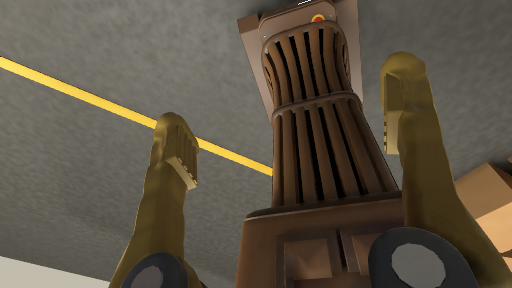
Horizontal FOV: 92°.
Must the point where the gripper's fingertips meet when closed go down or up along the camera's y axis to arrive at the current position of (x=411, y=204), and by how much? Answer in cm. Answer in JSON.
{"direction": "down", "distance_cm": 3.5}

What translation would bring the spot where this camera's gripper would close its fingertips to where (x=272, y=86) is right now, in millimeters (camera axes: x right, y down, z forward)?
(50, -193, 787)

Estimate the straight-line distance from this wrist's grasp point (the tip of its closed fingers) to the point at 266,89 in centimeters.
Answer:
107.3

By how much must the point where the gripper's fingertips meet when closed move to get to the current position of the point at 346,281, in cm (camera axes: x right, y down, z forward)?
(10.6, 19.8, 19.0)

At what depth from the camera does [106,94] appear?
1.413 metres

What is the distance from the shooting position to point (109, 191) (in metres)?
2.011

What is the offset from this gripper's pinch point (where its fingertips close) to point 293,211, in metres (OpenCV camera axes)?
(0.053, 0.135, 0.292)

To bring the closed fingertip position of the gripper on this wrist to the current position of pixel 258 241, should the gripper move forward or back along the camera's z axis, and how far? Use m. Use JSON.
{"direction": "forward", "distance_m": 0.273}

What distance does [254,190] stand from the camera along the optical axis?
6.172 ft

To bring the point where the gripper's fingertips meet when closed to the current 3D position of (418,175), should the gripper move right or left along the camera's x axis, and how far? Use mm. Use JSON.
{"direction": "right", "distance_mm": 33}

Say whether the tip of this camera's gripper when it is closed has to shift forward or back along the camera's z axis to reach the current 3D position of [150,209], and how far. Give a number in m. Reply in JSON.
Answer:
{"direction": "back", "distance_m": 0.044}

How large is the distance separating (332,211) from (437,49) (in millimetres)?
1148

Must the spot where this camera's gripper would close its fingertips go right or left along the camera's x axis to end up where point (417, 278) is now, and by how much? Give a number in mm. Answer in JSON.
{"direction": "right", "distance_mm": 20}

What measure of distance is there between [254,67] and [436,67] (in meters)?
0.871

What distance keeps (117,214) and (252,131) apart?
5.168 ft

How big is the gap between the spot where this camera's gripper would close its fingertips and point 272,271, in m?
0.308

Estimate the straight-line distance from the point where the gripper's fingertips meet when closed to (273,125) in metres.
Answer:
0.620

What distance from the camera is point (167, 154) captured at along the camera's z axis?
4.43 inches

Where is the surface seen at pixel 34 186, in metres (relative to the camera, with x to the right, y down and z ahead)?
(-1.806, 0.347, 2.035)

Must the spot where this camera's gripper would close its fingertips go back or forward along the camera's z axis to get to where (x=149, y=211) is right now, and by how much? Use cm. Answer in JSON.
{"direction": "back", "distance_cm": 4.4}
